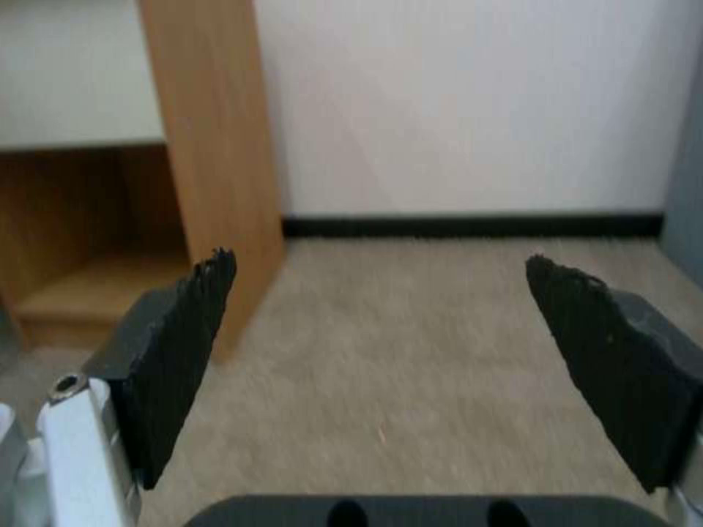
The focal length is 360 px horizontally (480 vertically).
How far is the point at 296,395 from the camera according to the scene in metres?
0.560

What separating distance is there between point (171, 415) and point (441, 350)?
57.1 centimetres

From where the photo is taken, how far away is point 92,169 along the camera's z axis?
2.453 ft

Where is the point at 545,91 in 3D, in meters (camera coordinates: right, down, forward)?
(0.391, -0.266, 0.726)

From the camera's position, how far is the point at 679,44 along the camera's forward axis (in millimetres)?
661

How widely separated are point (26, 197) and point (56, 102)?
0.239 meters

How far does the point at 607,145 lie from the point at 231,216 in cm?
74.9

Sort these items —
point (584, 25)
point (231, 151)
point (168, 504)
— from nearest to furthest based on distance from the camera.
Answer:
point (168, 504)
point (231, 151)
point (584, 25)

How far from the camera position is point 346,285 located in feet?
2.629

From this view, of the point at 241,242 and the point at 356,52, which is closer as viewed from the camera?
the point at 241,242

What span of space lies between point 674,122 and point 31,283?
4.047 feet

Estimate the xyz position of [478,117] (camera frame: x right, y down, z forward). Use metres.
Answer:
(0.267, -0.237, 0.763)

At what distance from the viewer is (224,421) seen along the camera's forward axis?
53.0cm

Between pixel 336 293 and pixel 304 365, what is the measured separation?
0.192 m

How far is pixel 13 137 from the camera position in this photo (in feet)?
1.665

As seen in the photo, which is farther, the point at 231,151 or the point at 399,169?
the point at 399,169

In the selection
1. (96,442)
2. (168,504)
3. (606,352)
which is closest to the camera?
(96,442)

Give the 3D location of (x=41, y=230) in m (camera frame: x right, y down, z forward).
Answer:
(-0.574, -0.047, 0.648)

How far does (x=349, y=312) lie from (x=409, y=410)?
0.789 feet

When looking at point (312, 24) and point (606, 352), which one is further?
point (312, 24)

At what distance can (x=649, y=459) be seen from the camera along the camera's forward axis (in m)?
0.076

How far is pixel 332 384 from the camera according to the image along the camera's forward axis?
574 millimetres

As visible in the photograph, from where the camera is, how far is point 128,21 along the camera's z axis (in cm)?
43.2
